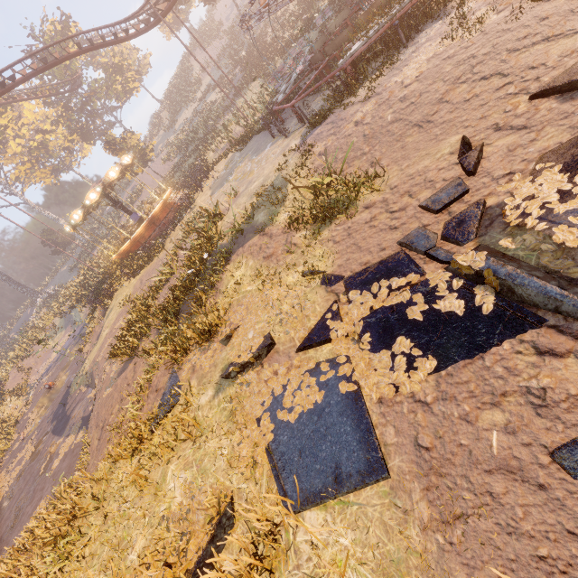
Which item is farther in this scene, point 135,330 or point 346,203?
point 135,330

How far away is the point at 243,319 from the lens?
239 inches

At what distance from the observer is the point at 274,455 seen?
154 inches

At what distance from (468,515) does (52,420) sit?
59.5 feet

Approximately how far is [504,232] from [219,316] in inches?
226

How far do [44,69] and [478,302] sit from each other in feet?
104

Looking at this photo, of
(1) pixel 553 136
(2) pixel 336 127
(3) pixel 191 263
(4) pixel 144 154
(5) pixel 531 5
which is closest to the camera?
(1) pixel 553 136

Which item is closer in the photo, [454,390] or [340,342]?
[454,390]

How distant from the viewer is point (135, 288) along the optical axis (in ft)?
54.0

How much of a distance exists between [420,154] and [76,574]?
359 inches

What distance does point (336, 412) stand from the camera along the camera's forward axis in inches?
144

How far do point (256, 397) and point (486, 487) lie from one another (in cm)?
324

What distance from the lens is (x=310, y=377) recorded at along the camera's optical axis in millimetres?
4262

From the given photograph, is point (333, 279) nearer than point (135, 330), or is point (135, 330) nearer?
point (333, 279)

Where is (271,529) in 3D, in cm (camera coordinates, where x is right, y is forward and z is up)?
(-21, 340, -283)

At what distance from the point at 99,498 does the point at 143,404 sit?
6.41ft

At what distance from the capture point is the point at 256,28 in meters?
41.4

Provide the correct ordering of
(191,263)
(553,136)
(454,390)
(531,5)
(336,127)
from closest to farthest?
(454,390) < (553,136) < (531,5) < (336,127) < (191,263)

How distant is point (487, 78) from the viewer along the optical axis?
17.7 ft

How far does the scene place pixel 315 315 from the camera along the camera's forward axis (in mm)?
4934

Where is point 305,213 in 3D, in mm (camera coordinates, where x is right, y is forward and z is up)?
(437, 7559, 1972)

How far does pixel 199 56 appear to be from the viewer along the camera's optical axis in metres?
56.0

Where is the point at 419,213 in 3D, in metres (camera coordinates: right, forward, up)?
(2.13, 4.73, 1.23)
